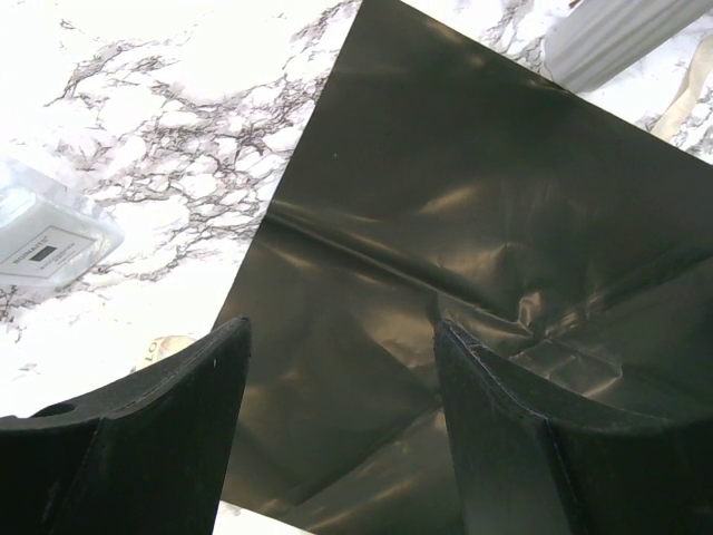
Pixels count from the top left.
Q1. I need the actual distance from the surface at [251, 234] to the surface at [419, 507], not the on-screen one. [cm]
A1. 31.0 cm

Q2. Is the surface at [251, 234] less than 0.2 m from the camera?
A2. No

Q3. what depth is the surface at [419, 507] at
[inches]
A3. 16.6 in

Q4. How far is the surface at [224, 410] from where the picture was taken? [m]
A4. 0.123 m

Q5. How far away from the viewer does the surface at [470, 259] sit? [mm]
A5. 452 mm

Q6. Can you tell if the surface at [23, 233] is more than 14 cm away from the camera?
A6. Yes

